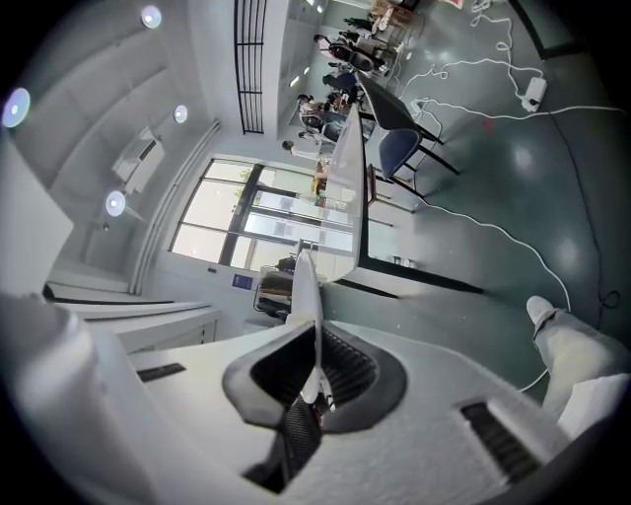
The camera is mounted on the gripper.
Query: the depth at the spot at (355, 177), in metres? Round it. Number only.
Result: 0.6
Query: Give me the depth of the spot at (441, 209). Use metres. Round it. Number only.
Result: 0.8
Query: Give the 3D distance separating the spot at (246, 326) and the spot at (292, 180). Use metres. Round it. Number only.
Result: 4.5
